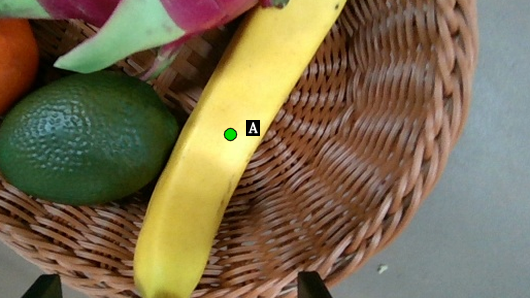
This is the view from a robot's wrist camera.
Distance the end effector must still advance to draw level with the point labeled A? around 24 mm
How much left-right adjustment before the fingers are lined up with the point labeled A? right: 22 mm
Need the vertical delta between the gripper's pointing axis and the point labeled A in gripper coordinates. up: 58 mm
